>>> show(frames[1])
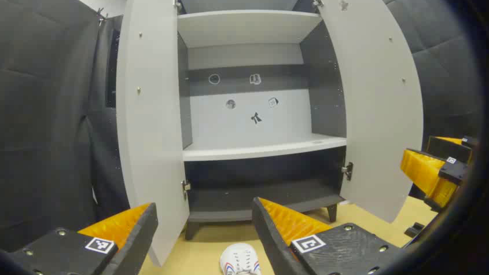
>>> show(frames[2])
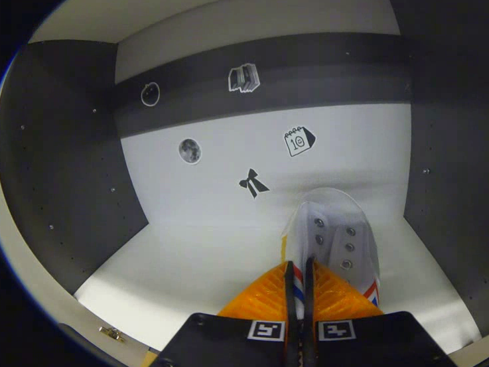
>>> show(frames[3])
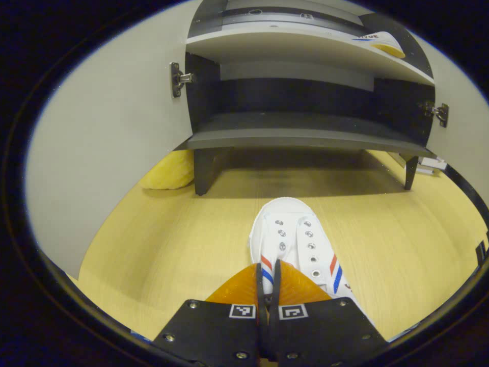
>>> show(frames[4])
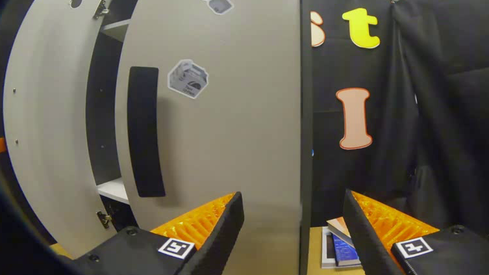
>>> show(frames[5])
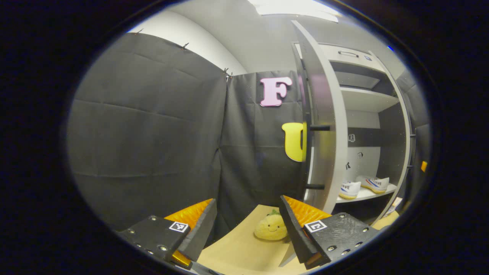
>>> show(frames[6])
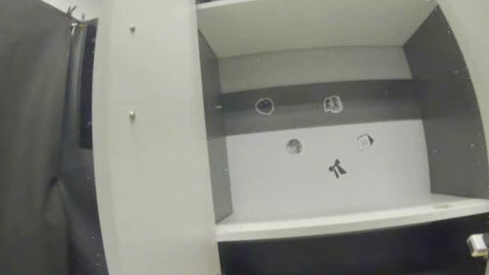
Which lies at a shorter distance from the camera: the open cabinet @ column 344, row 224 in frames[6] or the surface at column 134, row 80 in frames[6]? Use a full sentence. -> Measured from the camera, the closer of the open cabinet @ column 344, row 224 in frames[6] and the surface at column 134, row 80 in frames[6] is the surface at column 134, row 80 in frames[6].
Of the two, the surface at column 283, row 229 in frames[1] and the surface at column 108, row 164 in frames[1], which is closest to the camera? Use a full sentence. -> Between the surface at column 108, row 164 in frames[1] and the surface at column 283, row 229 in frames[1], the nearer to the camera turns out to be the surface at column 283, row 229 in frames[1].
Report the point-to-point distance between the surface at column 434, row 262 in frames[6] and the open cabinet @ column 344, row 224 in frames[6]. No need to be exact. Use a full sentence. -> The vector from the surface at column 434, row 262 in frames[6] to the open cabinet @ column 344, row 224 in frames[6] has a length of 40 cm.
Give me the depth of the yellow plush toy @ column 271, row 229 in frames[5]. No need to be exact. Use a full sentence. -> The depth of the yellow plush toy @ column 271, row 229 in frames[5] is 48 cm.
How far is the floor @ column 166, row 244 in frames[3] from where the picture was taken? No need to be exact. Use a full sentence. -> Measured from the camera, the floor @ column 166, row 244 in frames[3] is 21 cm away.
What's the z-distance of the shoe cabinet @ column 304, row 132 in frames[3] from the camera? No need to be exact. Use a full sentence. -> The z-distance from the camera to the shoe cabinet @ column 304, row 132 in frames[3] is 20 cm.
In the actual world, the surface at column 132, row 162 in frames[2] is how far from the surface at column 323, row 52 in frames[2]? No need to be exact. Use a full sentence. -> Going straight from the surface at column 132, row 162 in frames[2] to the surface at column 323, row 52 in frames[2] covers 36 cm.
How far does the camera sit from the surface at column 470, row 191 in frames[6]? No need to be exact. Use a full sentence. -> The surface at column 470, row 191 in frames[6] is at a depth of 44 cm.
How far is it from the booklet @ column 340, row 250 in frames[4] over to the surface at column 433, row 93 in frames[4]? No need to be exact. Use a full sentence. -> The distance from the booklet @ column 340, row 250 in frames[4] to the surface at column 433, row 93 in frames[4] is 78 cm.
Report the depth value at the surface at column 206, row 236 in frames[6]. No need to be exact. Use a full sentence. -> The distance between the lens and the surface at column 206, row 236 in frames[6] is 39 cm.
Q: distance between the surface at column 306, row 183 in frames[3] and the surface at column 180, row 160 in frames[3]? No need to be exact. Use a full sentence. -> The segment joining the surface at column 306, row 183 in frames[3] and the surface at column 180, row 160 in frames[3] has a length of 24 cm.
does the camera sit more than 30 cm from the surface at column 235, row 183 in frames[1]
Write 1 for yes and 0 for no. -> 1
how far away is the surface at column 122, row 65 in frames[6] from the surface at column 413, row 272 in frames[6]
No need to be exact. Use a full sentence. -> In the real scene, the surface at column 413, row 272 in frames[6] and the surface at column 122, row 65 in frames[6] are separated by 71 cm, point to point.
